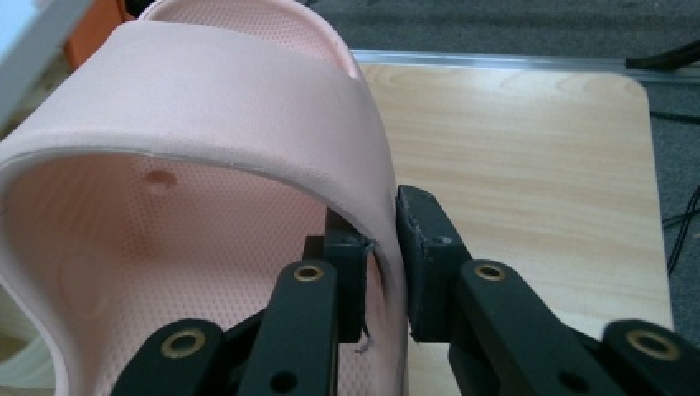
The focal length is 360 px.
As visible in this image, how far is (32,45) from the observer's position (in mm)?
151

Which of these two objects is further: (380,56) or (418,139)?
(380,56)

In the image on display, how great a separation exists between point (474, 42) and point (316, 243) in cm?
130.5

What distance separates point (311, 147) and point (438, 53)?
125.7 cm

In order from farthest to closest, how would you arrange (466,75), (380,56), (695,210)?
(380,56)
(695,210)
(466,75)

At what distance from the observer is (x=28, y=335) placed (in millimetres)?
224

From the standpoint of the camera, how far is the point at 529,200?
249mm

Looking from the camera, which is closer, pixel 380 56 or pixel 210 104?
pixel 210 104

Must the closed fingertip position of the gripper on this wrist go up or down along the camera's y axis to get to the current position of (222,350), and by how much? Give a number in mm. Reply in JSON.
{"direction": "down", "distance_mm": 18}

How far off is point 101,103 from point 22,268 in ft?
0.16

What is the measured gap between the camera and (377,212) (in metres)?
0.08

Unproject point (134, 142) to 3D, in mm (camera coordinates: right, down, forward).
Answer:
(-41, -10, 68)

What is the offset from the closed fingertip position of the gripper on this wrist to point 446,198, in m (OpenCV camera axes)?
(0.062, -0.006, 0.148)

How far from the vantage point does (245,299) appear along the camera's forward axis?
0.16 m

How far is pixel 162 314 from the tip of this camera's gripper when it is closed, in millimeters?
95

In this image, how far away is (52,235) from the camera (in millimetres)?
95

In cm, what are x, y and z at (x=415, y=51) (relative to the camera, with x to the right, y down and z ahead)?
(22.6, -49.9, 122.5)

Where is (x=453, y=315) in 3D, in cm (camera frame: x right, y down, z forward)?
(2.2, 2.6, 7.7)

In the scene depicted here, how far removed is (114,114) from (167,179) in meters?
0.10

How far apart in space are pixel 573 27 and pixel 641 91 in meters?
1.12

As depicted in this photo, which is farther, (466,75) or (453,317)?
(466,75)

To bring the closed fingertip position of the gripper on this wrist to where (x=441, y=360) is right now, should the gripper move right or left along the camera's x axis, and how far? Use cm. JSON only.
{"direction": "right", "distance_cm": 4.7}

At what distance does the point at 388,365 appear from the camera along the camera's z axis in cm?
9.2

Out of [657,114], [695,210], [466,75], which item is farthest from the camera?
[657,114]

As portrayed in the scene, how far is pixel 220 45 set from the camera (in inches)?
3.75

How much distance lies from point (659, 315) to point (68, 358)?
0.28m

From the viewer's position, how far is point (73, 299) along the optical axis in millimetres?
104
